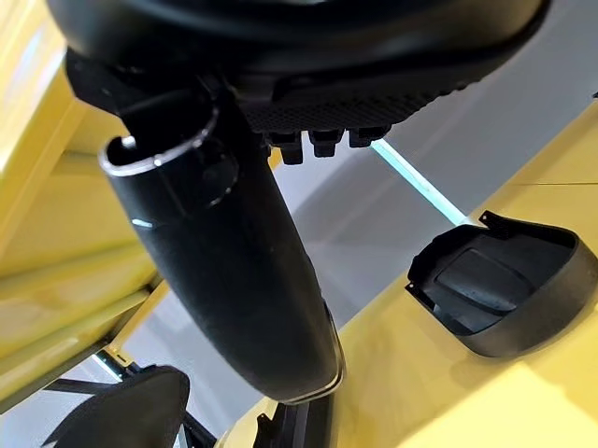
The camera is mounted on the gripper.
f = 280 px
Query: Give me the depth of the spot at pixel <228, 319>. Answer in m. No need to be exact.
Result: 0.06 m.
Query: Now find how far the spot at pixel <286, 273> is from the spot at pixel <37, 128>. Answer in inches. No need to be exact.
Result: 7 in.
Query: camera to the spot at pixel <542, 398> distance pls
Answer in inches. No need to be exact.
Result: 7 in.
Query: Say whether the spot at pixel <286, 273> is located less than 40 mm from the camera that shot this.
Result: No.
